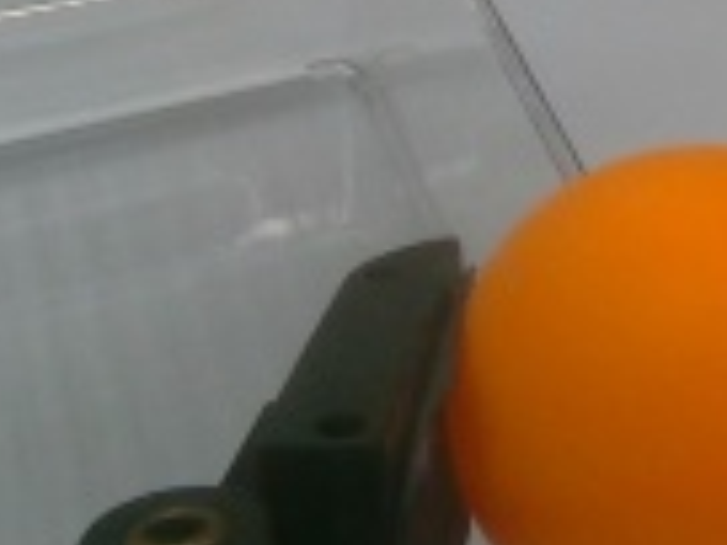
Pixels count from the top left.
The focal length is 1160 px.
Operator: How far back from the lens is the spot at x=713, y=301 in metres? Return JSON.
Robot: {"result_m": 0.064}
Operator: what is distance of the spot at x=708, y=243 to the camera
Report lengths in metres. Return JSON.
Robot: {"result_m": 0.066}
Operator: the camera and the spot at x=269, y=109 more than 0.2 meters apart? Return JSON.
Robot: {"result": true}
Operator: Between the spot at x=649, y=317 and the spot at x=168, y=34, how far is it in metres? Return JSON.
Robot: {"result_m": 0.251}
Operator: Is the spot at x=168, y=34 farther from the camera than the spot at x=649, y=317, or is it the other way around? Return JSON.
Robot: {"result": "spot at x=168, y=34"}
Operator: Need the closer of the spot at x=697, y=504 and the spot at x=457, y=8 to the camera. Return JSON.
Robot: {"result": "spot at x=697, y=504"}
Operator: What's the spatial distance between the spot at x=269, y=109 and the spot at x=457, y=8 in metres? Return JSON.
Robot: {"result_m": 0.090}
